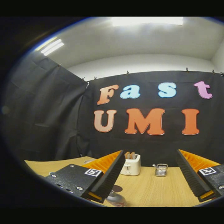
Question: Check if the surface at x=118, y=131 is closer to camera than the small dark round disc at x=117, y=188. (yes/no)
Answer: No

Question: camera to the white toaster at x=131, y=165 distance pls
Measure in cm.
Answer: 55.1 cm

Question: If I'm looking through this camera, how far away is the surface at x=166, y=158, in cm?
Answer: 71.1 cm

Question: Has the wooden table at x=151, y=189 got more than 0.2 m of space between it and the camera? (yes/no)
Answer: Yes

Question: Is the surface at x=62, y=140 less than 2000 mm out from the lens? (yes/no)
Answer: Yes

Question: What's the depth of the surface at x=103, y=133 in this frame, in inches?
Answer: 42.2 in

